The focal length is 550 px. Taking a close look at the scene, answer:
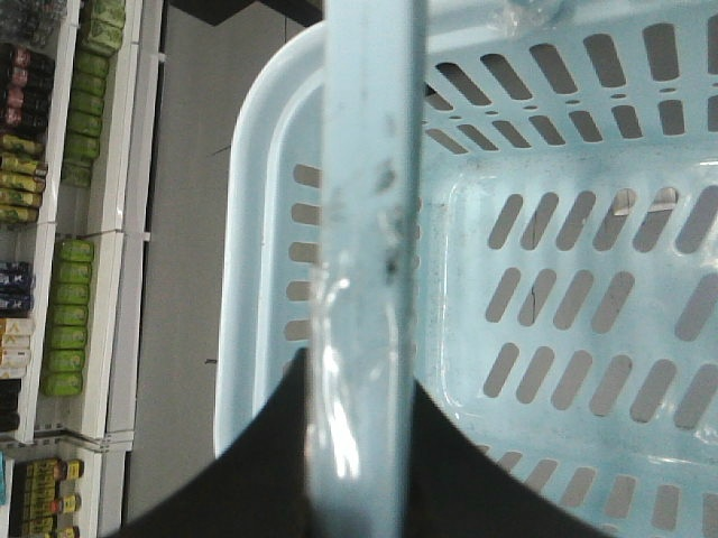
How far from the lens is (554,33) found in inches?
6.81

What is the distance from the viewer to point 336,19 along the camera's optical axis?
0.082 metres

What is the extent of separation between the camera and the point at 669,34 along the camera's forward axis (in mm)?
168

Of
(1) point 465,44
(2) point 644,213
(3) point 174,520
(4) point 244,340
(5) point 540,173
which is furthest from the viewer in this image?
(5) point 540,173

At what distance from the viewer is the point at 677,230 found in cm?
25.5

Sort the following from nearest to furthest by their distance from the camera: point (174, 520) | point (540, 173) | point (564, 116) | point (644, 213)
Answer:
1. point (174, 520)
2. point (564, 116)
3. point (644, 213)
4. point (540, 173)

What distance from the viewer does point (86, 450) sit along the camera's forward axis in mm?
2353

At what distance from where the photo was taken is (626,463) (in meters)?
0.260

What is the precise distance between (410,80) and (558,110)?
0.571ft

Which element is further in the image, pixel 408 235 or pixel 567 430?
pixel 567 430

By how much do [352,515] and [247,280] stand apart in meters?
0.148

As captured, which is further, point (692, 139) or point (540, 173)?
point (540, 173)

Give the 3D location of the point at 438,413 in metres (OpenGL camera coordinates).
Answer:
(0.015, -0.027, -0.091)

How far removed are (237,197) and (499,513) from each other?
166 mm

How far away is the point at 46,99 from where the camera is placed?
244.1 cm

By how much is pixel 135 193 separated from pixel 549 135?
8.156ft

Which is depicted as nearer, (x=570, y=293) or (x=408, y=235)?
(x=408, y=235)

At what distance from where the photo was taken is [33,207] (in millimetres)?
2350

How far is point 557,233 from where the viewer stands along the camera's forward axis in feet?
0.943

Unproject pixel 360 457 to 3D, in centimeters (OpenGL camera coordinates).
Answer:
(0.2, -2.8, -7.4)

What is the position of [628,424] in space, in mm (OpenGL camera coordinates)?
(131, -84, -263)

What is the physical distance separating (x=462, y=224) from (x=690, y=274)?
11.2 centimetres

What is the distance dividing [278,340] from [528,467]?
0.496ft
